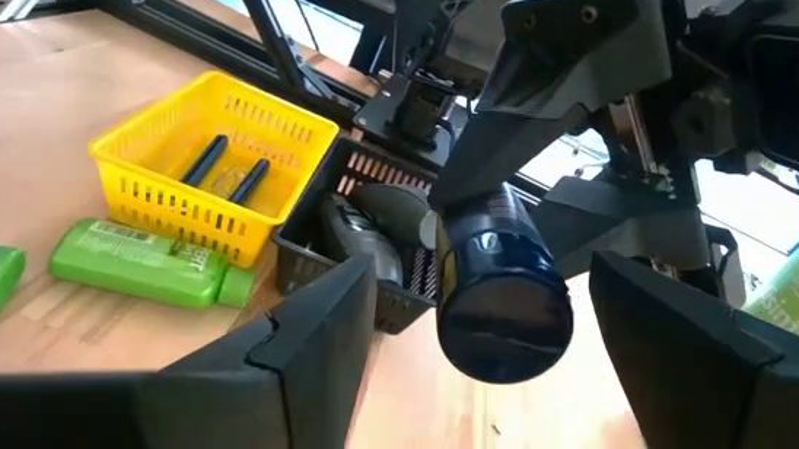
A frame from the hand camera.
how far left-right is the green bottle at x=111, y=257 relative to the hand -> 18.9 cm to the left, roughly.
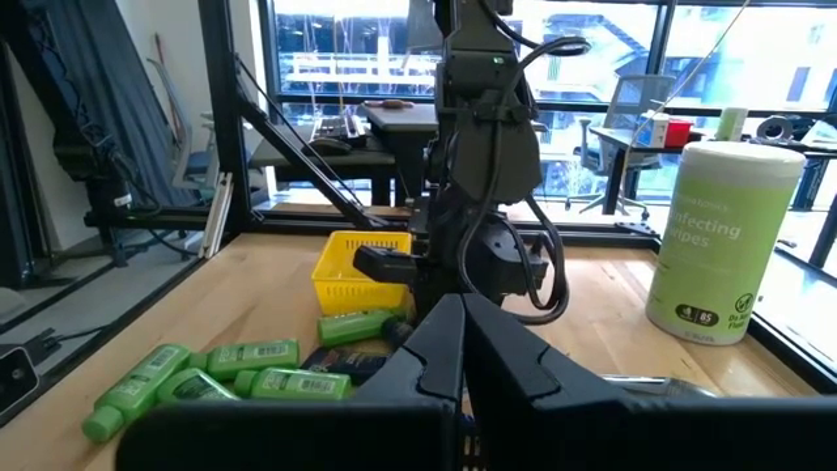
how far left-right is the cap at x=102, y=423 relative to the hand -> 25.9 cm to the left, roughly.
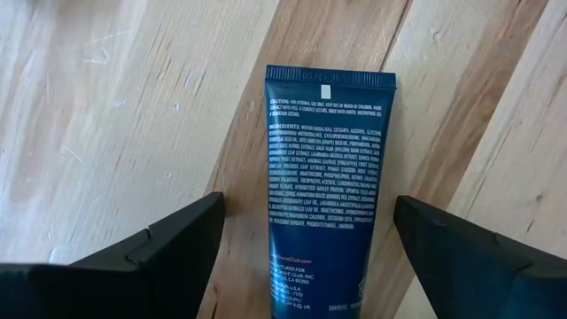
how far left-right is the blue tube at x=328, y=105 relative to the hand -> 0.4 cm to the right, roughly.
